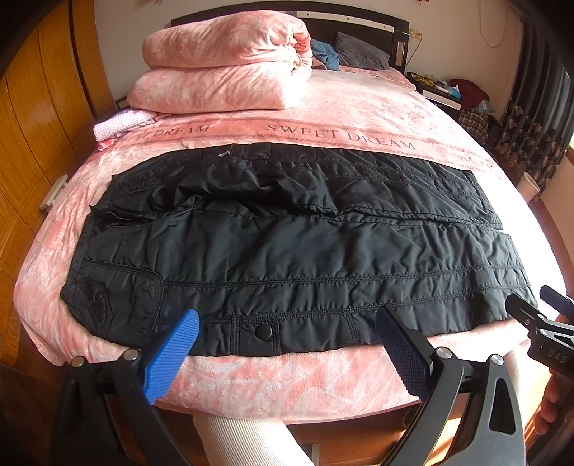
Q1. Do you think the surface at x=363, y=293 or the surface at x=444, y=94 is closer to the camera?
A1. The surface at x=363, y=293.

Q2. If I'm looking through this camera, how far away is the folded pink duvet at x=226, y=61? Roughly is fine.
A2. About 484 mm.

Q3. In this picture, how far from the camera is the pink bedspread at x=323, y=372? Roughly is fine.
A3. About 211 mm.

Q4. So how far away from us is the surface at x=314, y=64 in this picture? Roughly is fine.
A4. About 1025 mm.

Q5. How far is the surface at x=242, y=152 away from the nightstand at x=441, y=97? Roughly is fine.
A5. About 1818 mm.

